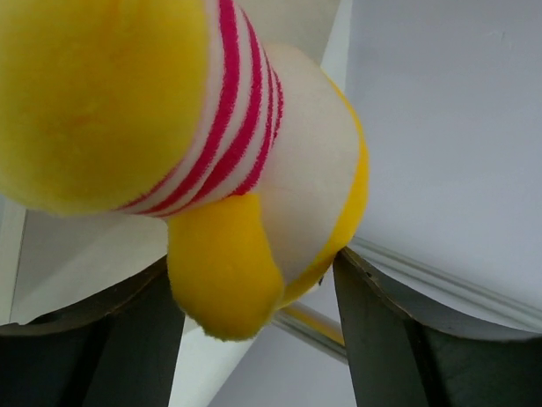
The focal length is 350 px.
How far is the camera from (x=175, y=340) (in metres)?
0.121

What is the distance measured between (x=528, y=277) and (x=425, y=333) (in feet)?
2.066

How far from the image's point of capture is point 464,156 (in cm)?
49.6

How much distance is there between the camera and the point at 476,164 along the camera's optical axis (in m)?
0.493

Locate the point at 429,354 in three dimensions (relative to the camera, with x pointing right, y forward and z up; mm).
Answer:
(29, 62, -27)

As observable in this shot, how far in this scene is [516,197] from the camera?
0.488 metres

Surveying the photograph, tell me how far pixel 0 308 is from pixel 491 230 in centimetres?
60.8

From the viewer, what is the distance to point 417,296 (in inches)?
3.60

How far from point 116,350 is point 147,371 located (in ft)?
0.078

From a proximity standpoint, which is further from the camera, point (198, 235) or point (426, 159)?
point (426, 159)

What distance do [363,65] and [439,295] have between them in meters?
0.437

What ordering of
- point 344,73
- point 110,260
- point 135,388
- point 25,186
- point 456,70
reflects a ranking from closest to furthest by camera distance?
point 25,186 < point 135,388 < point 110,260 < point 456,70 < point 344,73

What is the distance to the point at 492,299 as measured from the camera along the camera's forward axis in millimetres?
607

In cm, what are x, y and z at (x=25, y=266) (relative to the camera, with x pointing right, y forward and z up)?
(-9.4, 13.0, -2.4)

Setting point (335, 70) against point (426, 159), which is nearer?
point (335, 70)

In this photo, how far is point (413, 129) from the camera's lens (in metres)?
0.516

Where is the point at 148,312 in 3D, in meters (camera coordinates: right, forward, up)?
(-0.033, 0.093, -0.030)

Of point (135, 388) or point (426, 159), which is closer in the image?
point (135, 388)

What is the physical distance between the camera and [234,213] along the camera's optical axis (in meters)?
0.096

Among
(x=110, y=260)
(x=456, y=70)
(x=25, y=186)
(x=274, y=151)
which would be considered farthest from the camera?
(x=456, y=70)

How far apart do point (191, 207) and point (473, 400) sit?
7.2 centimetres

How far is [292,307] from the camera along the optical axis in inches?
10.65

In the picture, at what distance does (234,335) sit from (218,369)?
429 millimetres
